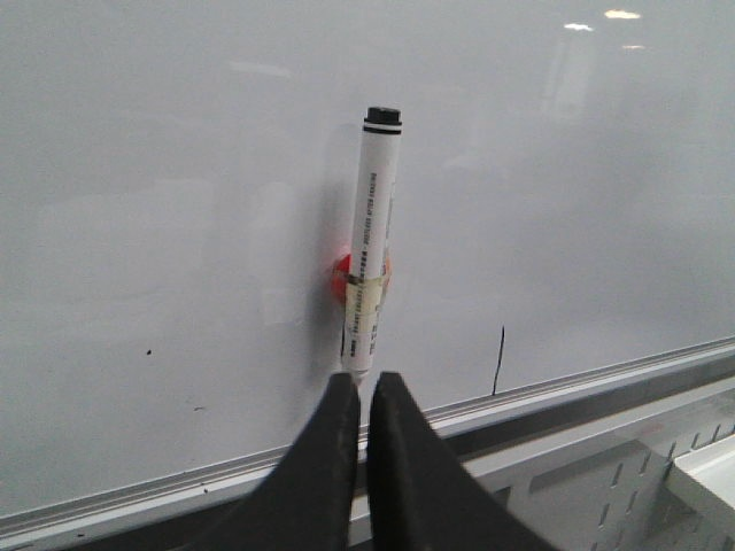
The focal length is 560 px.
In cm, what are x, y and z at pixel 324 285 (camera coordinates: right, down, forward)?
(-2.0, 1.5, 25.2)

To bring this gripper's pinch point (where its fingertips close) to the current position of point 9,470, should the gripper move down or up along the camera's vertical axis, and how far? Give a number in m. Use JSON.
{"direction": "down", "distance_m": 0.046}

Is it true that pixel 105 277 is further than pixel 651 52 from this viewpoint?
No

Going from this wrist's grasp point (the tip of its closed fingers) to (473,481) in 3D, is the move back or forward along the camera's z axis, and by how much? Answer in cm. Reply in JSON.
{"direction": "back", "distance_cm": 3.9}

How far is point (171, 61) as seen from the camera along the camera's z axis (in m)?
0.19

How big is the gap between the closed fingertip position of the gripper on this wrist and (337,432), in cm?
3.0

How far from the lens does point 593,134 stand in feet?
1.03

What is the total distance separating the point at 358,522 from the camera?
31.0 centimetres

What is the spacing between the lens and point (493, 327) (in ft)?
1.06

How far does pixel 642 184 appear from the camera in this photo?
0.36 metres

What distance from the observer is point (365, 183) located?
0.22 meters

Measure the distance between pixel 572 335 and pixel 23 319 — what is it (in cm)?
30.5

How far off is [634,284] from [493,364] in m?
0.13

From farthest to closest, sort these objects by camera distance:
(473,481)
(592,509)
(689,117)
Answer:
(592,509) → (689,117) → (473,481)

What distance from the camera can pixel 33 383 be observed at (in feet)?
0.67

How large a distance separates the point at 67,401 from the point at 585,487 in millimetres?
393

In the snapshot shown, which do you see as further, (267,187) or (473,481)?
(267,187)

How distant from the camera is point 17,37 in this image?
0.17 m

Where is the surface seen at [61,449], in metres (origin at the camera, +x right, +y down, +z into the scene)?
(-0.116, 0.074, 0.216)

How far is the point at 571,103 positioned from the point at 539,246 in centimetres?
7.8

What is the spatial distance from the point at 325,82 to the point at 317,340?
0.11 meters

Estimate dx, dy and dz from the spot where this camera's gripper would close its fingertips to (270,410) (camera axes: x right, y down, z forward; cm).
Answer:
(-4.4, 3.9, 14.3)

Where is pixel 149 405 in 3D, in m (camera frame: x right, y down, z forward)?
(-0.087, 0.061, 0.228)

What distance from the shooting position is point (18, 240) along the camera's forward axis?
185 mm

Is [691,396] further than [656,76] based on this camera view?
Yes

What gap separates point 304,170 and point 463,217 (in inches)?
3.66

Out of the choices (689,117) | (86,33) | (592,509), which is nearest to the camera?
(86,33)
